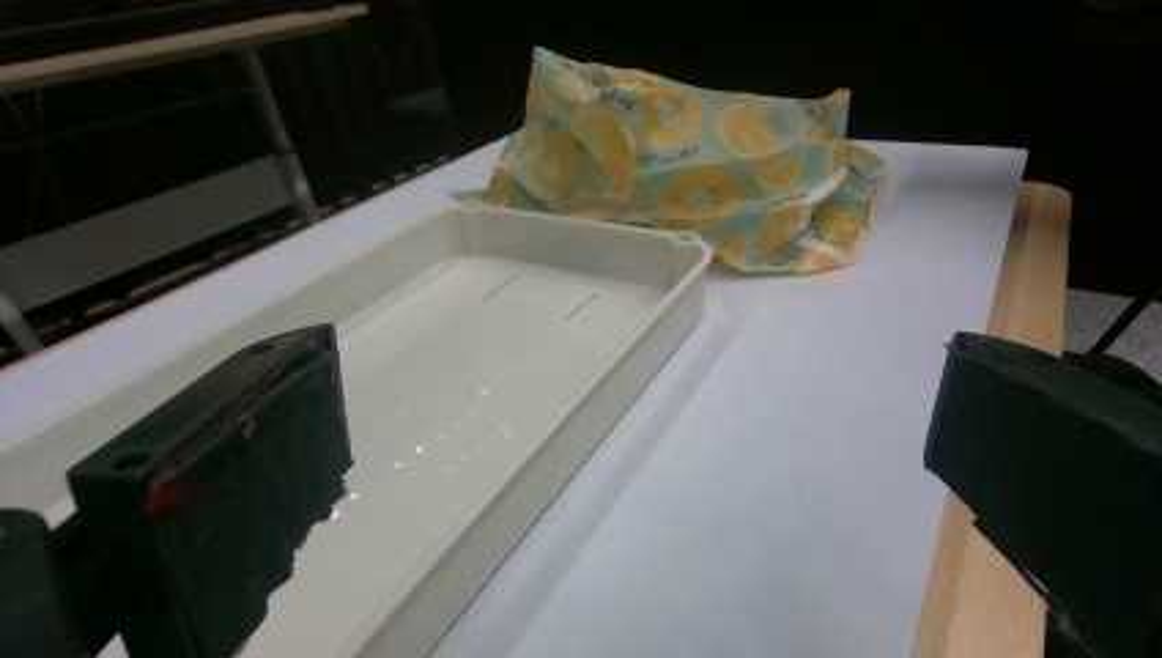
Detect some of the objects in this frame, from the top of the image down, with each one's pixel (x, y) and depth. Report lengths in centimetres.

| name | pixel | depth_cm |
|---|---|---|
| lemon print fabric pouch | [771, 185] | 35.1 |
| white plastic tray | [486, 355] | 32.5 |

